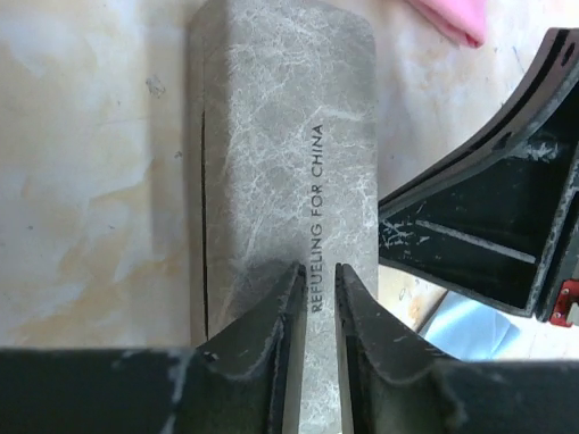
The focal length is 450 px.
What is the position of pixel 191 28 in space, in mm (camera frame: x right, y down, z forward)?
(-36, -69, 165)

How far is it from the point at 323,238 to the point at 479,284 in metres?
0.07

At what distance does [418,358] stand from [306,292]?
8.0cm

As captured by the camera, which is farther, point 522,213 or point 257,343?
point 522,213

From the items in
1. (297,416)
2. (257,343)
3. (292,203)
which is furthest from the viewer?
(292,203)

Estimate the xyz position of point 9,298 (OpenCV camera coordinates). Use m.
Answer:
(-0.083, 0.024, 0.136)

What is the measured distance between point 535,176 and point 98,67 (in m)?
0.15

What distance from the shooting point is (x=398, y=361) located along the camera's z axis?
0.07m

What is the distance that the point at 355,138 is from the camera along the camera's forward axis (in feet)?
0.55

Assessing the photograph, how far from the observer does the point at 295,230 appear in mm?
152

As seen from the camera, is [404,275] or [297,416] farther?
[404,275]

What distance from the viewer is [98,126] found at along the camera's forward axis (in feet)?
0.49

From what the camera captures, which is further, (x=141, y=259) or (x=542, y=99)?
(x=141, y=259)

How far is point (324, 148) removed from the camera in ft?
0.52

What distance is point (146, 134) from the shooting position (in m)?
0.16

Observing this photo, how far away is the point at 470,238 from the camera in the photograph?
0.16m

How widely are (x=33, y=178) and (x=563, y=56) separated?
17.0cm

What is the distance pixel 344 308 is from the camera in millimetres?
106

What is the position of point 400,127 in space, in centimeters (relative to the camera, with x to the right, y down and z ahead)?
(5.8, -4.7, 22.9)

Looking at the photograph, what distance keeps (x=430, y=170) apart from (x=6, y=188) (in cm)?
15.1

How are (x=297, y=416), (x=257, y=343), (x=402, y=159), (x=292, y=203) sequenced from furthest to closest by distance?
(x=402, y=159) > (x=292, y=203) > (x=297, y=416) > (x=257, y=343)

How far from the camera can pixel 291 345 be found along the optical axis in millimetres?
106

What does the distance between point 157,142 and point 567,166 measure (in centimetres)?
13.9
